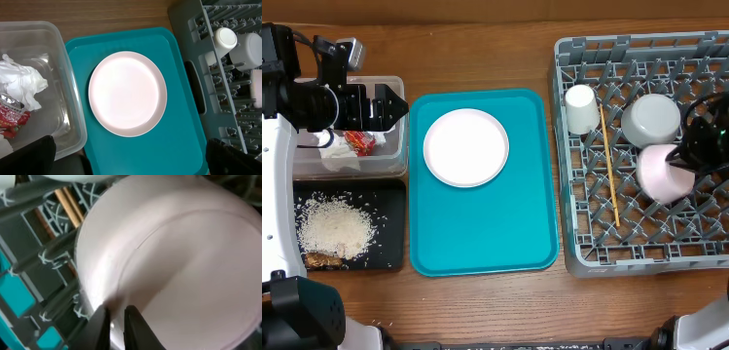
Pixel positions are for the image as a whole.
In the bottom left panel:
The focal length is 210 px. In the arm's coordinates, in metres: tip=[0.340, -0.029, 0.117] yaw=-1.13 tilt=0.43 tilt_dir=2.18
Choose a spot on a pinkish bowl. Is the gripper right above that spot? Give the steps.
Pinkish bowl: at (188, 254)
Spot straight below the gripper: (116, 316)
Offset right in the picture: about 0.026 m
Offset up in the picture: about 0.029 m
Picture right, in the arm's axes = (cos(yaw), sin(yaw)) = (cos(-1.13), sin(-1.13)) = (0.427, -0.904)
Picture up, in the arm's axes = (-sin(yaw), cos(yaw)) = (0.904, 0.427)
Move = offset right * picture right + offset up * picture up = 0.026 * (0.427, -0.904) + 0.029 * (0.904, 0.427) = (0.037, -0.011) m
New position = tip + move = (0.340, -0.029) + (0.037, -0.011) = (0.377, -0.040) m
Distance to move = sqrt(0.037^2 + (-0.011)^2) = 0.039 m
Lined up (within 0.02 m)? 0.039 >= 0.02, so no
